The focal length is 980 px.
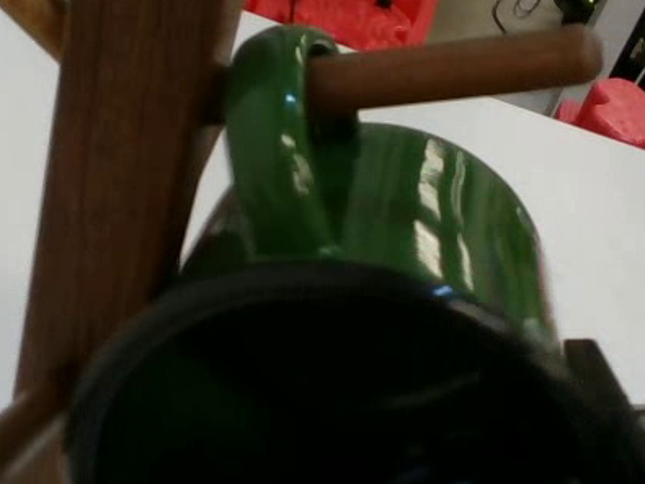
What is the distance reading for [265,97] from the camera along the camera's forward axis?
14.4 cm

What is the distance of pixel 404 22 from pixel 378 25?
0.032m

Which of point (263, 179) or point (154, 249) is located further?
point (154, 249)

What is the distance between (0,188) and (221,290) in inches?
17.37

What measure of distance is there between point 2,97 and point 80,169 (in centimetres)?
46.8

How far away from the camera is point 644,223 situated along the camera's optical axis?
2.292ft

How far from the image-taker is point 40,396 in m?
0.170

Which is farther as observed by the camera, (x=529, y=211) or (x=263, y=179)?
(x=529, y=211)

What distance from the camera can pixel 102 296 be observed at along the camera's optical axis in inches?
7.09

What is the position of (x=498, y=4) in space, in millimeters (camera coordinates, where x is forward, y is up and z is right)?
(2531, 617, 456)

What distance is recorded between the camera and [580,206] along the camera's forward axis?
0.693 meters

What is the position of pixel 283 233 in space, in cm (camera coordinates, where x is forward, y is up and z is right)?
(13.0, 0.1, -0.5)

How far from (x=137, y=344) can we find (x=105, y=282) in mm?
42

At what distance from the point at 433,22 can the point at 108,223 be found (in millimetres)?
2277

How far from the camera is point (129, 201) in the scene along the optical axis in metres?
0.168

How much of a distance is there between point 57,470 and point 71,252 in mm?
60

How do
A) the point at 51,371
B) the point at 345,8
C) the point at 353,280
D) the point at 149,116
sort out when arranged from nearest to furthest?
the point at 353,280 → the point at 149,116 → the point at 51,371 → the point at 345,8

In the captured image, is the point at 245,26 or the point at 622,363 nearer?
the point at 622,363

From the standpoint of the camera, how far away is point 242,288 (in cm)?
13.0

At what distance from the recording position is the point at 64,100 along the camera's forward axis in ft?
0.527

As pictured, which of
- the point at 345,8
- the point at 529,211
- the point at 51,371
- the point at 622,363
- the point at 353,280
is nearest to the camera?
the point at 353,280

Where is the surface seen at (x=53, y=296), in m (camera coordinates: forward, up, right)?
(0.182, -0.010, -0.049)

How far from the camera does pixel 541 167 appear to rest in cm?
71.9
